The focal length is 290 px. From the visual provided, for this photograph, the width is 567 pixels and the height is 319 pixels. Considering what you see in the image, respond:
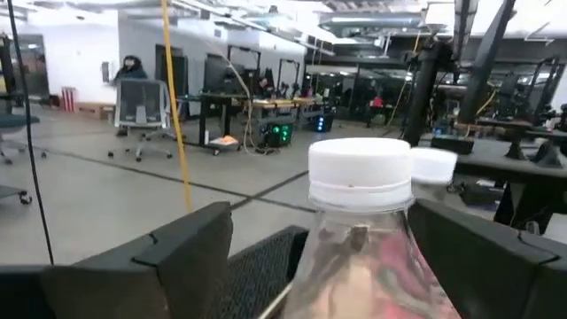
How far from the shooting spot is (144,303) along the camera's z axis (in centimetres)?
5.3

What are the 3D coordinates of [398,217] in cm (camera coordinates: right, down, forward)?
(3.4, 1.7, 8.8)

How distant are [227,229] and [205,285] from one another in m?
0.019

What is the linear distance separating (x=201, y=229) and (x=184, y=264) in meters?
0.014

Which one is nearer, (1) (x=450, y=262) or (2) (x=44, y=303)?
(2) (x=44, y=303)

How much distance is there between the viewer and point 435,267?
0.262 ft

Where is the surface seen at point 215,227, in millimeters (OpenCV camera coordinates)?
(-21, 19, 84)

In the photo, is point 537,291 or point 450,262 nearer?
point 537,291

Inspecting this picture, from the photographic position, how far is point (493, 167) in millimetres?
547

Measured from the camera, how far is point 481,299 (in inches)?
2.37

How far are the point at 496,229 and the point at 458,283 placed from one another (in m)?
0.016

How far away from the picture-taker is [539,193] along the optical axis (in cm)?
50.9

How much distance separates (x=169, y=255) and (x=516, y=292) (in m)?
0.069

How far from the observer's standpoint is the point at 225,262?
87 millimetres

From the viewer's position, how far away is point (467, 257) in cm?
6.4

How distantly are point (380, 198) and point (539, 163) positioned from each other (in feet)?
2.106

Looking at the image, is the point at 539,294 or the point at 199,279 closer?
the point at 539,294

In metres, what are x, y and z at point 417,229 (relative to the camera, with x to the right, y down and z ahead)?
(0.040, 0.020, 0.088)

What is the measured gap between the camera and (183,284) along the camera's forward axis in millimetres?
65

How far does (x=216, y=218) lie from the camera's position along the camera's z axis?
0.289 ft
